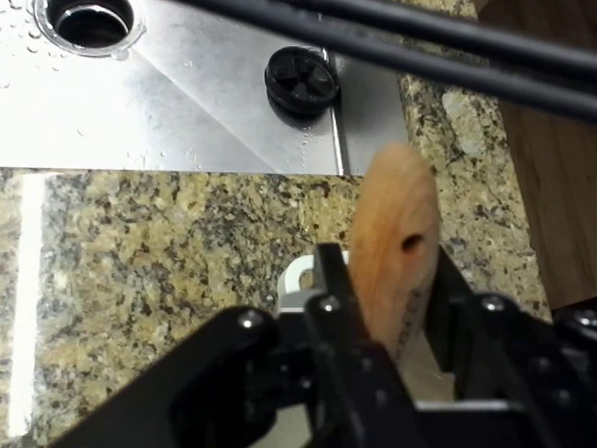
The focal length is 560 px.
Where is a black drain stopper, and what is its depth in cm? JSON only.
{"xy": [300, 74], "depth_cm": 62.8}
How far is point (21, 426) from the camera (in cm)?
32.9
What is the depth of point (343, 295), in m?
0.132
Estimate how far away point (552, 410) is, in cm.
8.6
